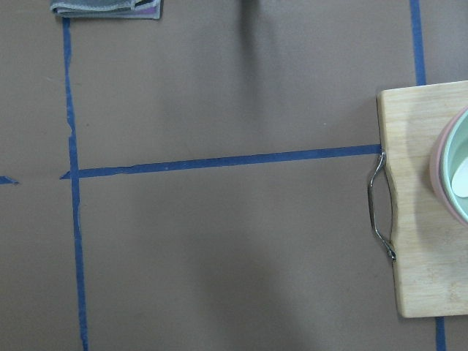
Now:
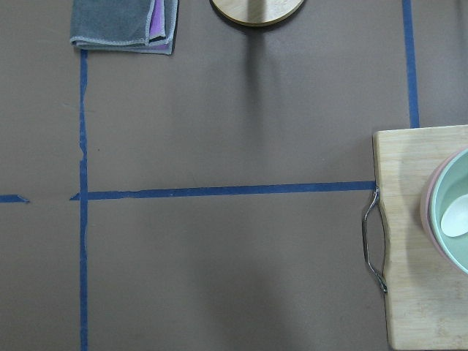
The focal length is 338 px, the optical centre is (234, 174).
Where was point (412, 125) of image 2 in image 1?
[418, 82]
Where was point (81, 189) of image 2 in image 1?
[71, 166]
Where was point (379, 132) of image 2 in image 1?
[383, 92]
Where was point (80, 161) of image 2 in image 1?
[69, 138]
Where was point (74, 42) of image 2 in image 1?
[55, 10]
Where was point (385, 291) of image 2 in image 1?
[394, 258]
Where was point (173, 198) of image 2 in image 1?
[169, 172]
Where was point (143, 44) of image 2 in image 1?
[129, 8]
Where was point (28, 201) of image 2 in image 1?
[17, 182]
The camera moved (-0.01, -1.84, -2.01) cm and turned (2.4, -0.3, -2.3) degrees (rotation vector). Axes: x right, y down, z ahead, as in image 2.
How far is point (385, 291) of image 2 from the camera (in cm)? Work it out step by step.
In image 1: (394, 258)
Lens distortion: small
With the camera's turn undone = (394, 258) rotated by (-2.4, 0.3, 2.3) degrees = (394, 280)
Parallax in y = 280 - 291 = -11 px
Pixels from centre = 280 - 174 = 106 px
Depth = (focal length * move down - pixels from centre * move ahead) / parallax = (338 * (-1.84) - 106 * (-2.01)) / (-11) = (-621.92 - (-213.06)) / (-11) = -408.86 / (-11) = 37.2 cm
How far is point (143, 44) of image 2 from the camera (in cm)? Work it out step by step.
In image 1: (129, 8)
Lens distortion: small
With the camera's turn undone = (129, 8) rotated by (-2.4, 0.3, 2.3) degrees = (139, 22)
Parallax in y = 22 - 44 = -22 px
Pixels from centre = 22 - 174 = -152 px
Depth = (focal length * move down - pixels from centre * move ahead) / parallax = (338 * (-1.84) - (-152) * (-2.01)) / (-22) = (-621.92 - 305.52) / (-22) = -927.44 / (-22) = 42.2 cm
